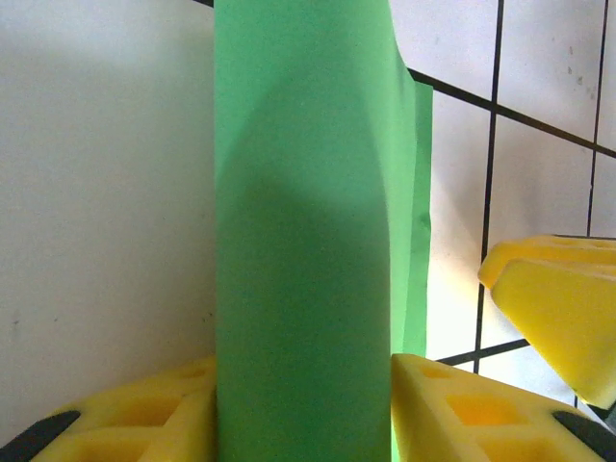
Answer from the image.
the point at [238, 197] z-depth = 6.0 cm
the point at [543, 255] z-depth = 12.7 cm
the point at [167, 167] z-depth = 8.4 cm
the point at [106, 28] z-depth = 7.6 cm
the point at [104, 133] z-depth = 7.7 cm
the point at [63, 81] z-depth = 7.2 cm
